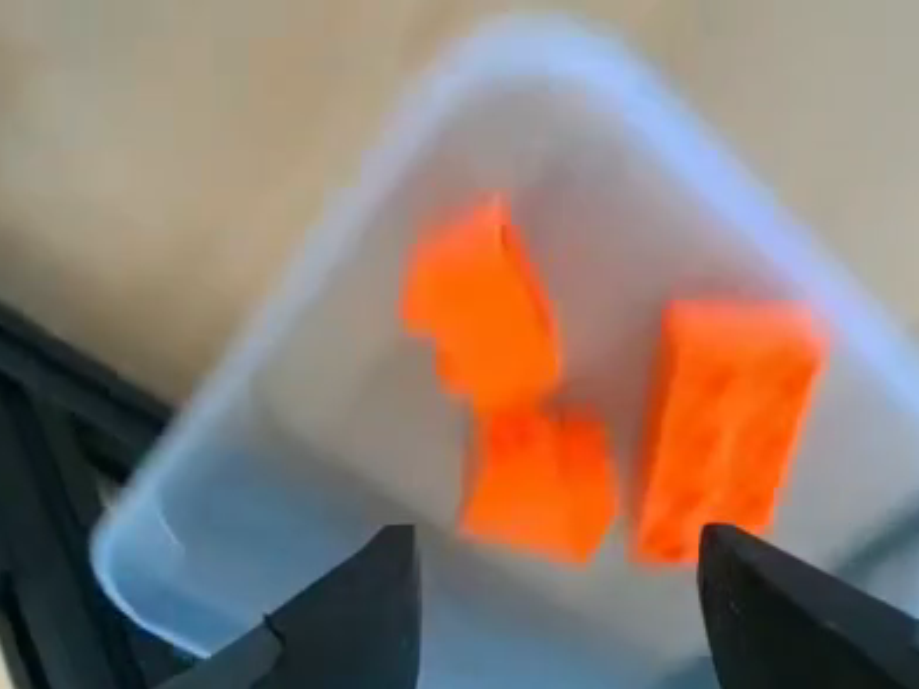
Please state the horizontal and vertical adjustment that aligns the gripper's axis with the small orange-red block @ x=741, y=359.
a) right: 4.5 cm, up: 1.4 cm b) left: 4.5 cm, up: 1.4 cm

a

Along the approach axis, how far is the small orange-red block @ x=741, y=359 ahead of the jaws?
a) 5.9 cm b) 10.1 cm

a

